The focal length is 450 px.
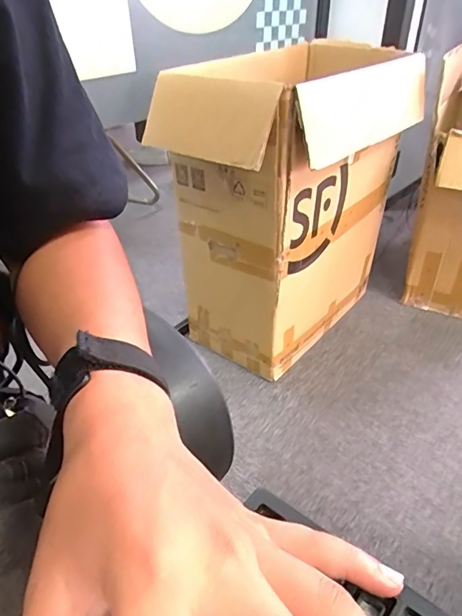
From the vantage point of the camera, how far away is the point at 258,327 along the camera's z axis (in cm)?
107.6

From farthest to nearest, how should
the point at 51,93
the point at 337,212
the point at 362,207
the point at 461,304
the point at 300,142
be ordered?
the point at 461,304, the point at 362,207, the point at 337,212, the point at 300,142, the point at 51,93

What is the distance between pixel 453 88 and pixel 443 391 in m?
1.217

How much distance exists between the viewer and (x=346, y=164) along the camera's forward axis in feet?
3.270

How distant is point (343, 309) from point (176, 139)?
28.17 inches

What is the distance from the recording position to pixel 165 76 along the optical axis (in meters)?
0.853

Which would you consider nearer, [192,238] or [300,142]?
[300,142]

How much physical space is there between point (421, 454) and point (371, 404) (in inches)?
6.45

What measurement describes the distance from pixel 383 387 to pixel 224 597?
105.7 cm

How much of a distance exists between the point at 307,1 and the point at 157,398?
4.580ft

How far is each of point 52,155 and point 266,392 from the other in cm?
93.0

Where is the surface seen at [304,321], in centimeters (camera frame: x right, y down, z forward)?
(20.5, 3.9, 125.3)

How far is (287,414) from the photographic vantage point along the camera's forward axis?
43.72 inches

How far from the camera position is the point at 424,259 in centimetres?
131.9

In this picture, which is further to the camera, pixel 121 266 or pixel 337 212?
pixel 337 212

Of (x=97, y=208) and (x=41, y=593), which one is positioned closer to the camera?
(x=41, y=593)

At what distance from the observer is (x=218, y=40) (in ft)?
3.804

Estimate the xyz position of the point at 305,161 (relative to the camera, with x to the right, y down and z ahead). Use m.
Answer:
(0.134, -0.264, 0.806)

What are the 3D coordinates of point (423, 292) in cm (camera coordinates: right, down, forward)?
(58.2, -4.7, 135.9)

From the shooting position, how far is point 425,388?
1.134 meters

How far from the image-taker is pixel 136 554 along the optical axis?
145 millimetres

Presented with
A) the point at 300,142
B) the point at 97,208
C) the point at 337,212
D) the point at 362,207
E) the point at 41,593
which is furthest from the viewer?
the point at 362,207

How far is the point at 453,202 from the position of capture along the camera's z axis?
1.177m
